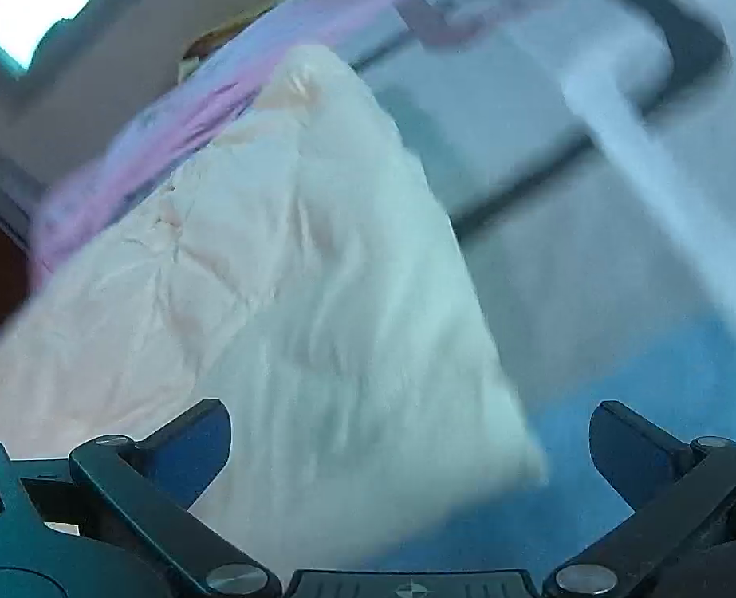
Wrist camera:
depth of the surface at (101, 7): 156.0 cm
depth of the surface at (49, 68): 162.5 cm
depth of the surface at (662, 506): 7.1 cm
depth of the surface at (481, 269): 25.6 cm
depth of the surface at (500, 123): 30.3 cm
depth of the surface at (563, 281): 22.5 cm
